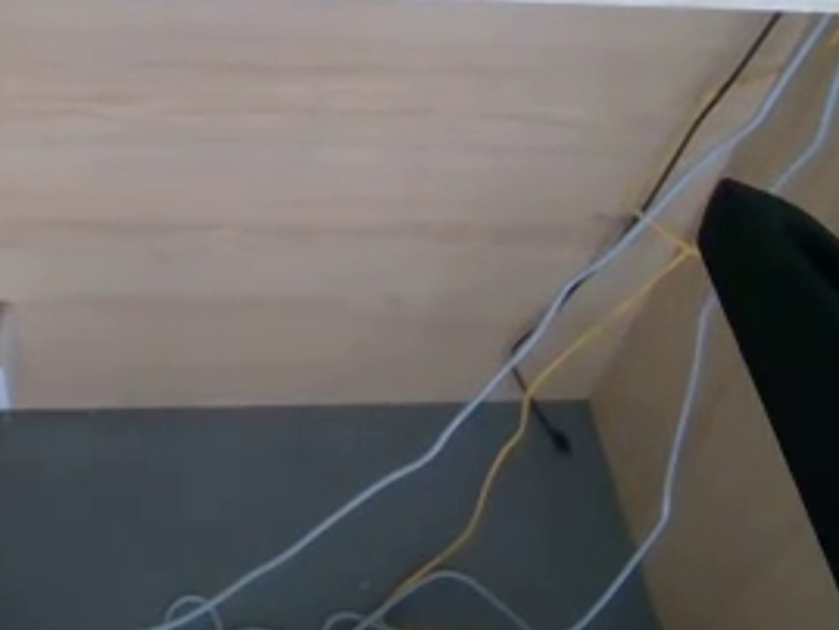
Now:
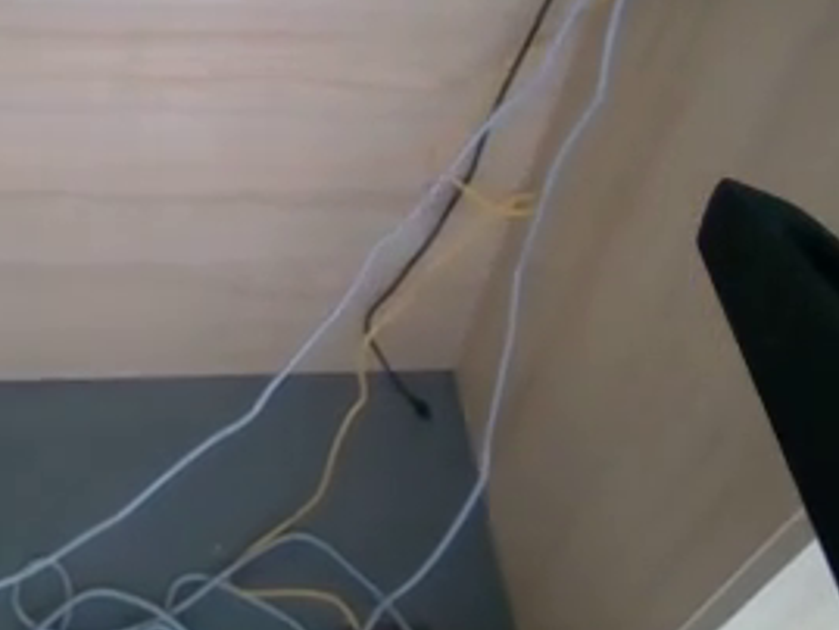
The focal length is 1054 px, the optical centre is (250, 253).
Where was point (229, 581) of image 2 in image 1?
[383, 621]
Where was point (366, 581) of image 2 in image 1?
[524, 624]
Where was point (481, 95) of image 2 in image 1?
[671, 130]
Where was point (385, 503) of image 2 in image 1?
[533, 539]
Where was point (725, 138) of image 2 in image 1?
out of view
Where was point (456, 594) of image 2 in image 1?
out of view
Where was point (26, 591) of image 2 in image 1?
out of view
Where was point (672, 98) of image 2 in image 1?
out of view
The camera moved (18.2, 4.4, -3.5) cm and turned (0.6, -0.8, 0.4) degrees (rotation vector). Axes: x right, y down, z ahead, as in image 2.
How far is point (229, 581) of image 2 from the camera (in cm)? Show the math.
Same point in image 1: (383, 621)
Lens distortion: small
Without the rotation = (383, 621) rotated by (-0.6, 0.8, -0.4) degrees = (401, 633)
Parallax in x = 401 − 229 = 172 px
Pixels from centre = 401 − 250 = 151 px
Depth = (focal length × move right − pixels from centre × move ahead) ÷ parallax = (1054 × 18.2 − 151 × (-3.5)) ÷ 172 = (19182.8 − (-528.5)) ÷ 172 = 19711.3 ÷ 172 = 114.6 cm
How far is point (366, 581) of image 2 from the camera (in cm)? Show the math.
Same point in image 1: (524, 624)
Lens distortion: small
Without the rotation = (524, 624) rotated by (-0.6, 0.8, -0.4) degrees = (543, 636)
Parallax in x = 543 − 366 = 177 px
Pixels from centre = 543 − 250 = 293 px
Depth = (focal length × move right − pixels from centre × move ahead) ÷ parallax = (1054 × 18.2 − 293 × (-3.5)) ÷ 177 = (19182.8 − (-1025.5)) ÷ 177 = 20208.3 ÷ 177 = 114.2 cm
